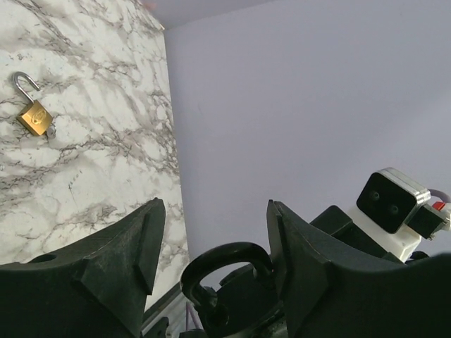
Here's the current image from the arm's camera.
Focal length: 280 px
Which edge of the image, left or right, should be trimmed inward to remove the smooth black arch-shackled padlock located at (238, 310) while keeping the brass padlock located at (35, 117)?
A: right B: left
Answer: A
Which of the smooth black arch-shackled padlock located at (238, 310) or the brass padlock located at (35, 117) would come nearer the other if slid leftward in the camera's view?
A: the smooth black arch-shackled padlock B: the brass padlock
Answer: A
Does the brass padlock located at (35, 117) fail to be nearer the camera than the smooth black arch-shackled padlock located at (238, 310)?
A: no B: yes
Answer: B
